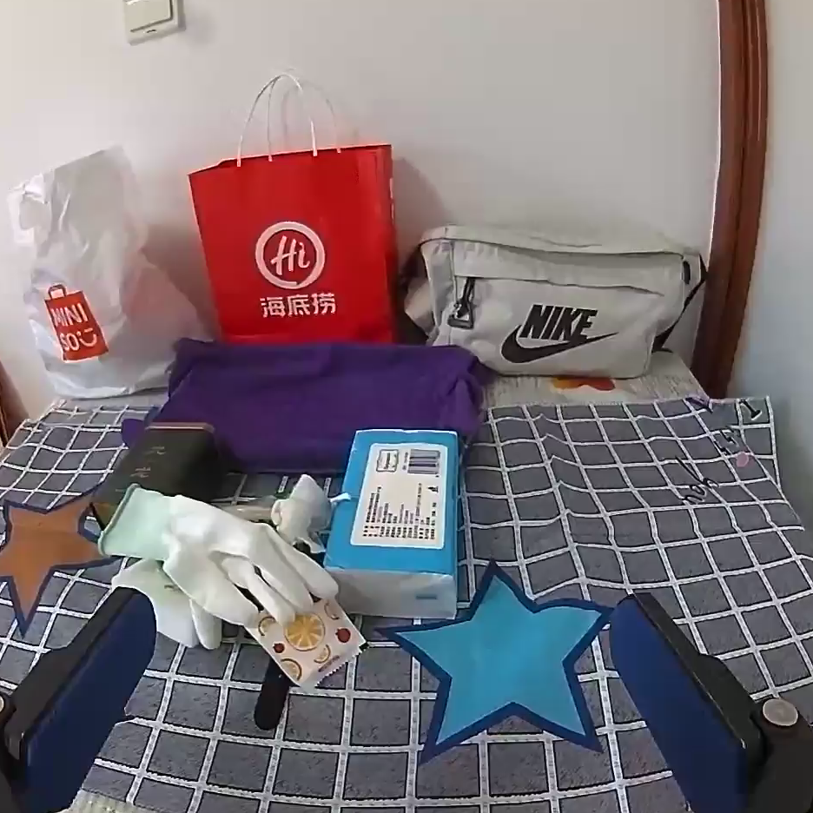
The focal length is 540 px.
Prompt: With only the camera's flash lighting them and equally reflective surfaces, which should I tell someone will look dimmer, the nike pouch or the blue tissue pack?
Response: the nike pouch

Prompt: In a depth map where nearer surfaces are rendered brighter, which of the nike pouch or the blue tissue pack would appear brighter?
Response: the blue tissue pack

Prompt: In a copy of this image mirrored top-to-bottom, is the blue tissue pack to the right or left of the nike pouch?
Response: left

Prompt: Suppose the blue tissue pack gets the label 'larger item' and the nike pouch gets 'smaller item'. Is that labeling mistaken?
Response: yes

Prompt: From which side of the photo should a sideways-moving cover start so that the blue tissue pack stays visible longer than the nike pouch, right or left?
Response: right

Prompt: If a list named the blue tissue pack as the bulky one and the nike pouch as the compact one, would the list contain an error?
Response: yes

